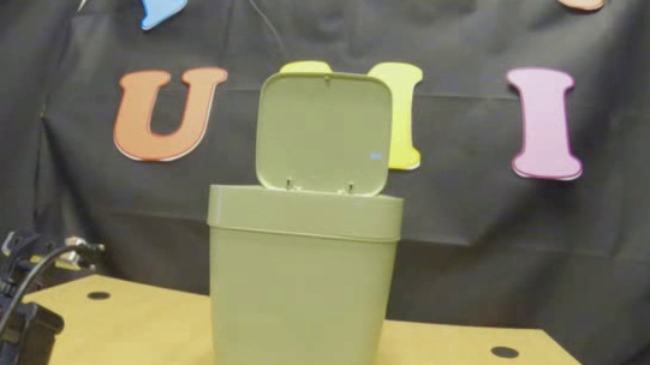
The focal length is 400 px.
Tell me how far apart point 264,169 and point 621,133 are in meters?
0.82

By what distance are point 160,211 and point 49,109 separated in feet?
1.80

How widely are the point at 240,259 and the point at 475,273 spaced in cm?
59.9

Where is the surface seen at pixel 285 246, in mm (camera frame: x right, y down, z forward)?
(-38, 70, 363)

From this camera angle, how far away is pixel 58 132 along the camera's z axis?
0.92 m

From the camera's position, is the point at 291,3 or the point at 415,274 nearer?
the point at 415,274

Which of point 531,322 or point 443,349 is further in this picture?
point 531,322

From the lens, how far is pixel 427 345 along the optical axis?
0.62 metres

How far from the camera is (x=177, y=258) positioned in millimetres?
873

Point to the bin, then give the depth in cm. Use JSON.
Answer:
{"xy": [303, 303], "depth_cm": 36.2}

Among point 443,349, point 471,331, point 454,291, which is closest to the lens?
point 443,349

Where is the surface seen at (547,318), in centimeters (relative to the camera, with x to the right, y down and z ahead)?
(52.3, 33.0, 72.2)

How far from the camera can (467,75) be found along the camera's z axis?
2.772 ft

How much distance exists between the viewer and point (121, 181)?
90.6cm

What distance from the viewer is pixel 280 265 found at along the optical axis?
14.30 inches

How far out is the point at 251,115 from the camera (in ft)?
3.03

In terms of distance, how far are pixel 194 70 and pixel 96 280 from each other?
0.69 meters

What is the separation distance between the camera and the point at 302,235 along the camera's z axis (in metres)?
0.36
